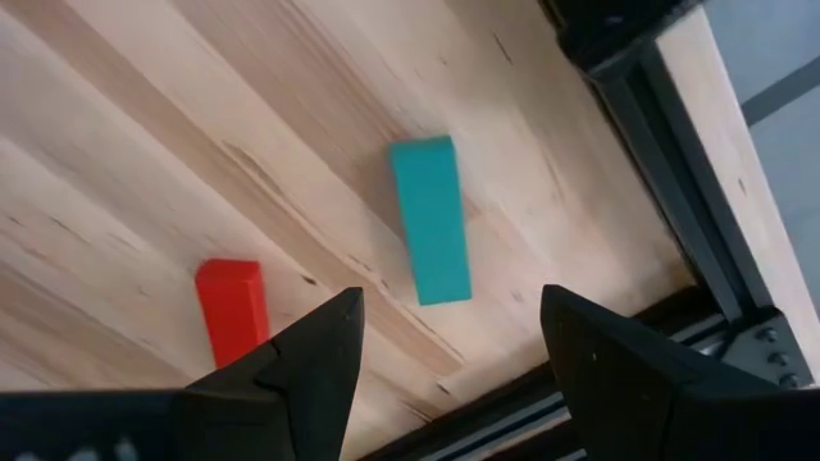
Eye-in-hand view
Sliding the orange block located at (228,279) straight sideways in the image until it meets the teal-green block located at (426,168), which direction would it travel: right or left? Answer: right
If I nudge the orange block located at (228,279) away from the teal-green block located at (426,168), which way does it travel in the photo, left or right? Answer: left
